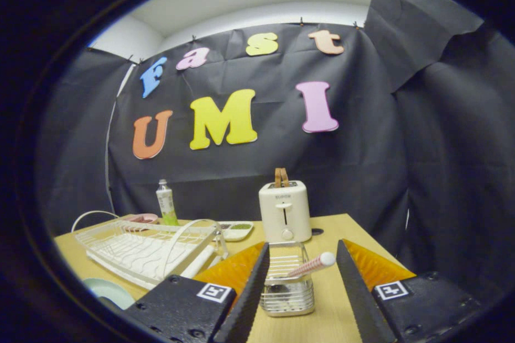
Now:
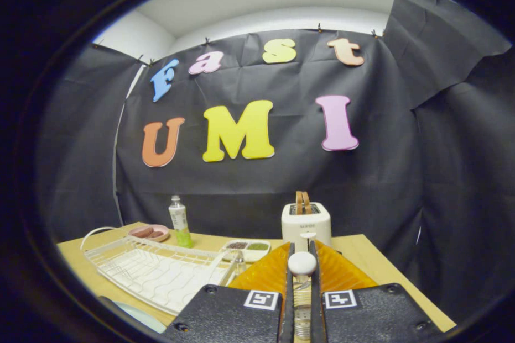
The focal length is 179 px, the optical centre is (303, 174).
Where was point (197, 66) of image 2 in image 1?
[184, 61]
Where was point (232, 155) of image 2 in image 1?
[217, 142]
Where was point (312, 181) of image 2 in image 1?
[295, 163]
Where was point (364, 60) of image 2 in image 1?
[344, 49]
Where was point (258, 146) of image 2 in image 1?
[241, 131]
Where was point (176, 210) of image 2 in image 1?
[162, 192]
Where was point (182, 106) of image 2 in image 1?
[170, 100]
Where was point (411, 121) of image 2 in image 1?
[392, 104]
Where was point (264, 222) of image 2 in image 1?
[249, 204]
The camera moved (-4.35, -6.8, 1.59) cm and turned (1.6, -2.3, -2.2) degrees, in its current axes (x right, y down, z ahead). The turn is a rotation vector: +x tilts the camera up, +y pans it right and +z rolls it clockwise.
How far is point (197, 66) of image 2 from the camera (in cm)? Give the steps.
In image 1: (184, 61)
Lens distortion: too large to triangulate
Estimated depth ≈ 73.8 cm
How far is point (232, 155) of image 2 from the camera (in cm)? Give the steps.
In image 1: (217, 142)
Lens distortion: too large to triangulate
Estimated depth ≈ 74.1 cm
